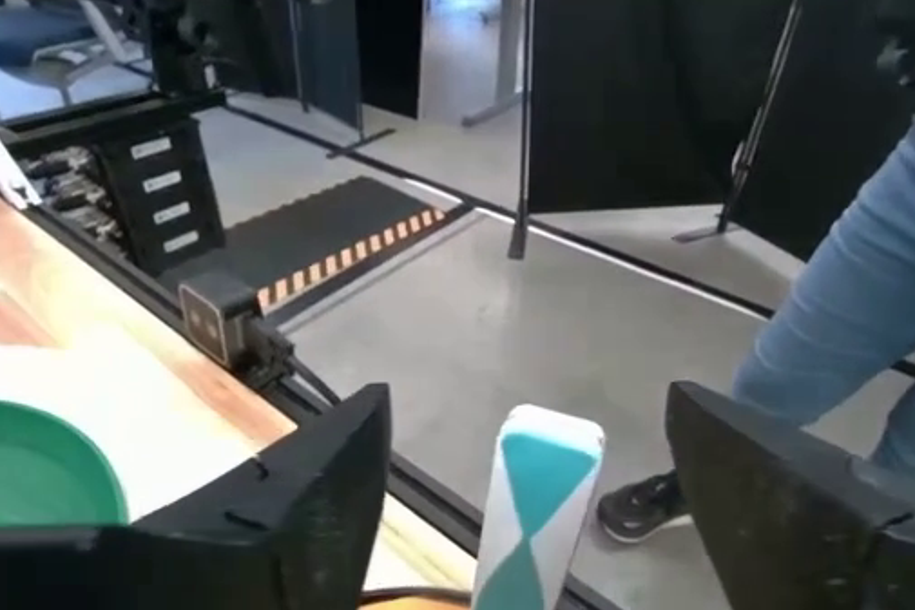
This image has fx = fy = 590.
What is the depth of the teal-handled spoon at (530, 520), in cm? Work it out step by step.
True size ≈ 1.4 cm
Edges: (484, 512), (581, 530)
Size in pixels = √((581 - 484)² + (530 - 512)²) = 99 px
Depth = focal length · true size / size in pixels = 590 · 1.4 / 99 = 8.3 cm
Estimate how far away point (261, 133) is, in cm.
287.3
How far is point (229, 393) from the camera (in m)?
0.352
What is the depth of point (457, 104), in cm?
317.8
